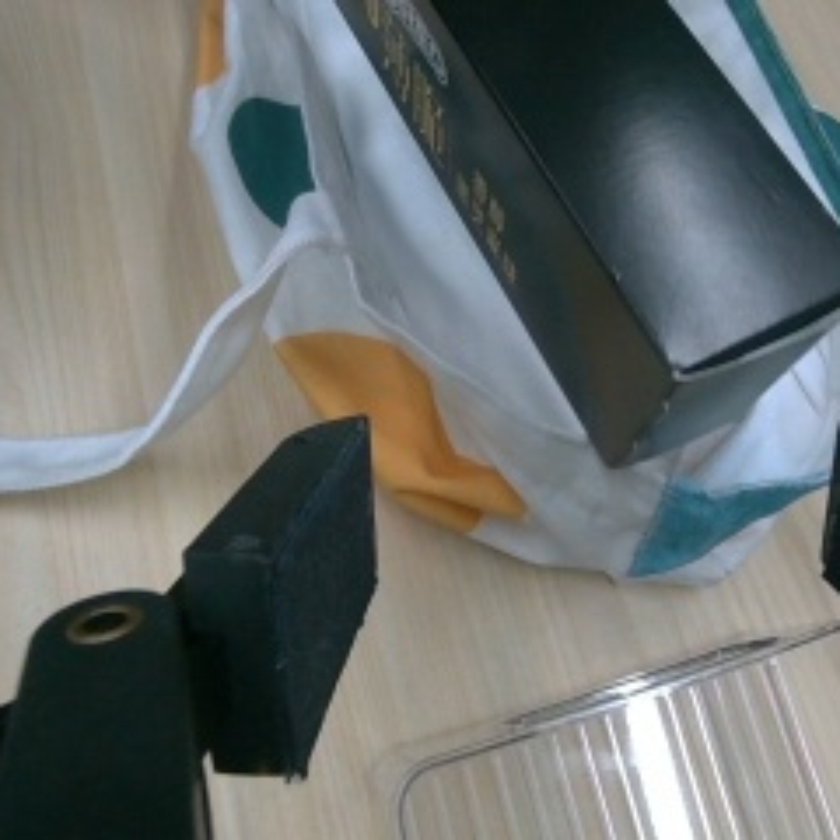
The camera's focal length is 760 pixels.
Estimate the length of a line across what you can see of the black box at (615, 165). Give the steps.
Physical span ~ 6.3 cm
Edge pixels: (481, 244), (738, 94)
Span in pixels = sqrt((738 - 481)**2 + (244 - 94)**2) = 298 px
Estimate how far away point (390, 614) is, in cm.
25.4
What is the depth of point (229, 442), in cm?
25.8
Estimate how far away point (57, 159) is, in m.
0.275
